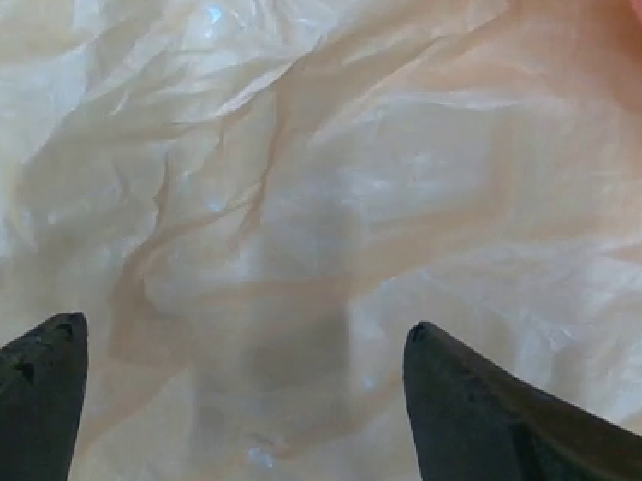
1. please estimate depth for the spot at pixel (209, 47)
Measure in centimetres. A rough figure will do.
16 cm.
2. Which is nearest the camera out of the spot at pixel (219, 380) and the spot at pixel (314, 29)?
The spot at pixel (314, 29).
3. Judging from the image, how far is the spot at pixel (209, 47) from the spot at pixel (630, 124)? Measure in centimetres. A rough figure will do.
10 cm.
